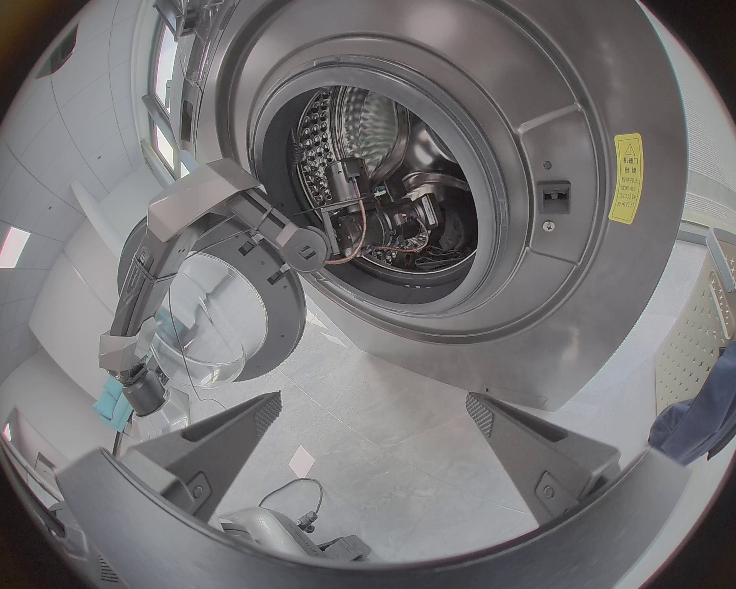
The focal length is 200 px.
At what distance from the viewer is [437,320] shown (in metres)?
0.285

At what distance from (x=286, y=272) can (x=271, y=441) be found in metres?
0.652

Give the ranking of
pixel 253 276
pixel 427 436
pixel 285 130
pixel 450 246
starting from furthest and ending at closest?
1. pixel 427 436
2. pixel 253 276
3. pixel 450 246
4. pixel 285 130

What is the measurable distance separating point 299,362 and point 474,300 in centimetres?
78.2

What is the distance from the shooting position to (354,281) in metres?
0.359

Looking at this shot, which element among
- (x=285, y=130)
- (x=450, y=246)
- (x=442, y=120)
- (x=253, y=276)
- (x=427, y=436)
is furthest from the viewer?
(x=427, y=436)

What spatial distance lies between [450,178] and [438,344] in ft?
1.112

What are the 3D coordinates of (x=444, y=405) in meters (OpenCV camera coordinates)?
(0.192, 0.281, 0.441)

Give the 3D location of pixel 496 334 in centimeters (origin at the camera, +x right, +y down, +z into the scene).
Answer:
(16.2, 5.2, 22.0)

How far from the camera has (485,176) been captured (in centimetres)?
10.6

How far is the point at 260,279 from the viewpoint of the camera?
1.151ft

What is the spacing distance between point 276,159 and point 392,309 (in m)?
0.283

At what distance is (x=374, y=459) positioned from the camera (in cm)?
41.8

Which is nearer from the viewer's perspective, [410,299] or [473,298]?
[473,298]

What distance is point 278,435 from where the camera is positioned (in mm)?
589

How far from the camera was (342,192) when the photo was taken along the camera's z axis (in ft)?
0.768

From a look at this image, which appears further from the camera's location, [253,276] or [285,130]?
[253,276]

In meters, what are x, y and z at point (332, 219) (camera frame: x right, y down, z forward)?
(-0.045, -0.093, 0.242)

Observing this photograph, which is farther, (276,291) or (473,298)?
(276,291)

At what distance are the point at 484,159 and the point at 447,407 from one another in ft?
1.683

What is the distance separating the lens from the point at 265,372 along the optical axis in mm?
469

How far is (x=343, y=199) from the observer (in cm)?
23.3

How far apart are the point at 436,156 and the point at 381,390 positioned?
0.611 metres
